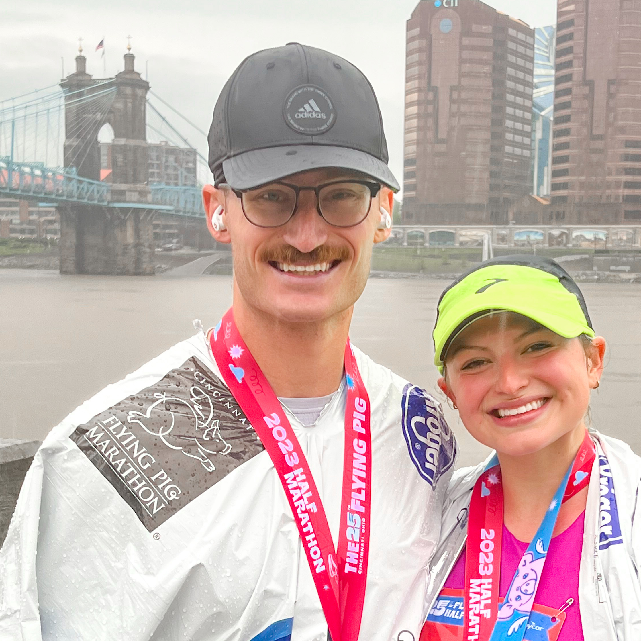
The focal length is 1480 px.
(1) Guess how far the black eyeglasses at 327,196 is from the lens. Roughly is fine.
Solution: roughly 5 ft
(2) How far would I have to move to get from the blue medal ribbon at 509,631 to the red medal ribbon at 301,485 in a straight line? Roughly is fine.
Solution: roughly 1 ft
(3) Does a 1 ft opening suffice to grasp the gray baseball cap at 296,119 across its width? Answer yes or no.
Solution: yes
